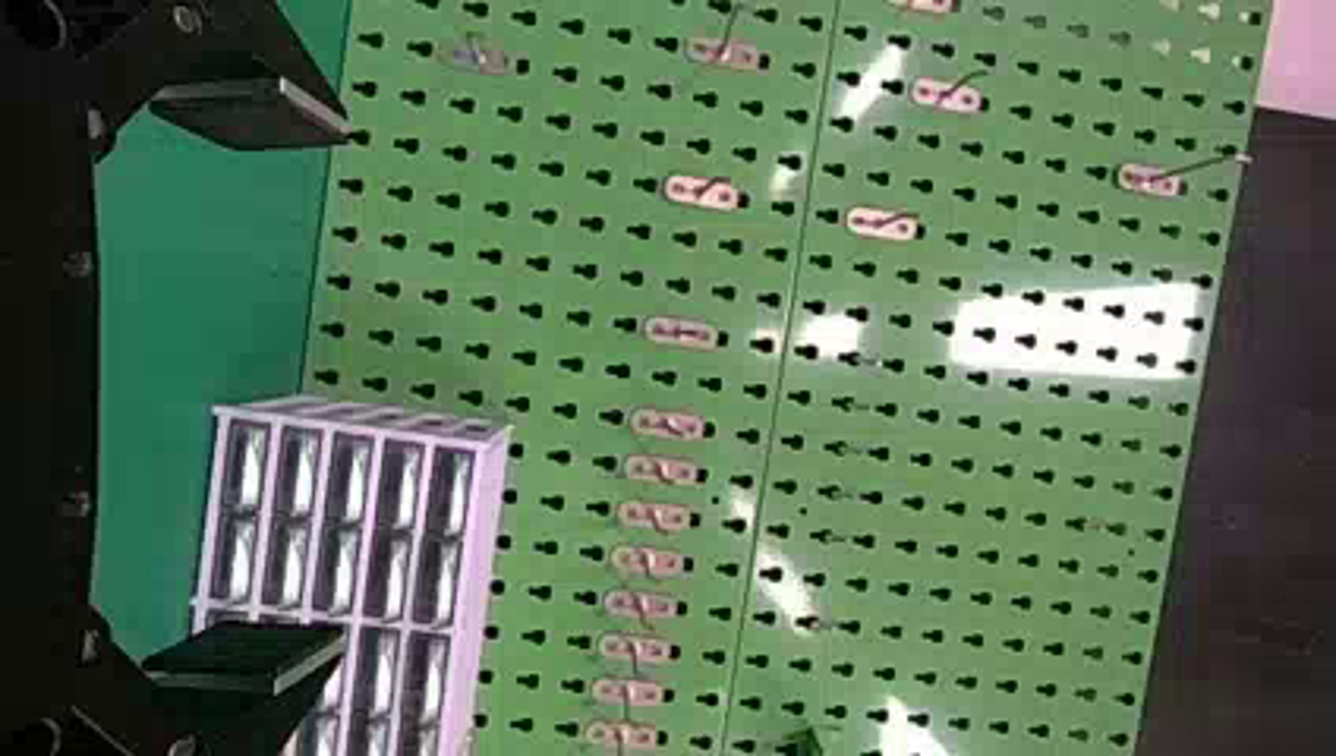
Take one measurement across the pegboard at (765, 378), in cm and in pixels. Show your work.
True span ≈ 98.7 cm
Edge pixels: (310, 378), (1198, 378)
Span in pixels = 1198 - 310 = 888 px
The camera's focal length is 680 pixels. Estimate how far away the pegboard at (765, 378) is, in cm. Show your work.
Depth = focal length × true span / span in pixels = 680 × 98.7 / 888 = 75.6 cm
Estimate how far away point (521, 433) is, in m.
0.721
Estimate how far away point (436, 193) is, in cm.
69.9
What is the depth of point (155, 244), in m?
0.457
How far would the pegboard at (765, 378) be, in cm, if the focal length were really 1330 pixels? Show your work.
Depth = focal length × true span / span in pixels = 1330 × 98.7 / 888 = 147.8 cm
